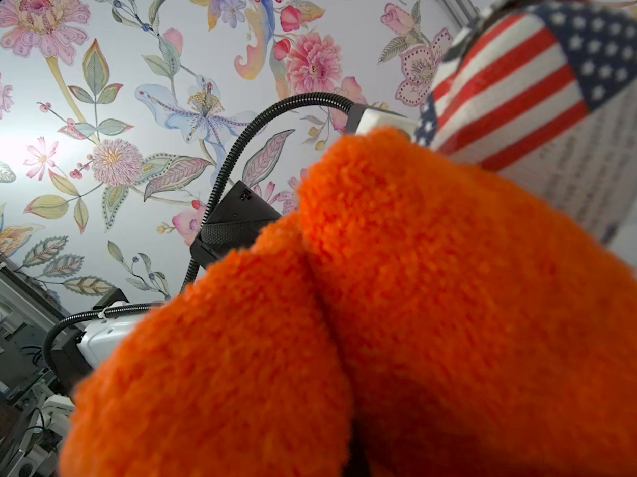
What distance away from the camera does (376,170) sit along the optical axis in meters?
0.07

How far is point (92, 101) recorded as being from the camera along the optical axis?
2.087ft

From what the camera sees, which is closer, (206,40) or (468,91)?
(468,91)

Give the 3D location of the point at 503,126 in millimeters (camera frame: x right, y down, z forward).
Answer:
(40, -23, 74)

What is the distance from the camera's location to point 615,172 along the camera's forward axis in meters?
0.08

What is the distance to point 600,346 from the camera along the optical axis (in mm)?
61

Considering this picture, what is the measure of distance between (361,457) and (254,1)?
2.504 feet

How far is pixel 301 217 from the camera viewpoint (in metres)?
0.07

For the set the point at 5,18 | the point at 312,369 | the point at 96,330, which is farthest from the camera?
the point at 5,18

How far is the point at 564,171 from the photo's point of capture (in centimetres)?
7.6

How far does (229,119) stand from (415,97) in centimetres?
41.0

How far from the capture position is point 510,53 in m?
0.07

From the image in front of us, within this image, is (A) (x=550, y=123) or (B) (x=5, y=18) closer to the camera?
(A) (x=550, y=123)

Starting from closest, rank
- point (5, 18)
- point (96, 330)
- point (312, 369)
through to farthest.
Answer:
point (312, 369) < point (96, 330) < point (5, 18)

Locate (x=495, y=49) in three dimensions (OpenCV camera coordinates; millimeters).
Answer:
(38, -39, 74)

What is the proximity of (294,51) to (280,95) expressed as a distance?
3.39 inches

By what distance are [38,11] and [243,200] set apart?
0.67 metres

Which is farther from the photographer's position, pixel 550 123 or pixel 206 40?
pixel 206 40

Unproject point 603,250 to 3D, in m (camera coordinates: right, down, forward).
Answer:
(0.054, 0.002, 0.069)

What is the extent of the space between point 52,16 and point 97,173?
10.96 inches

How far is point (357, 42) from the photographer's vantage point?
0.70 metres

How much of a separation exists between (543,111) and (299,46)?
70.6 centimetres

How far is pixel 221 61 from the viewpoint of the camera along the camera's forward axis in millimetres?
661
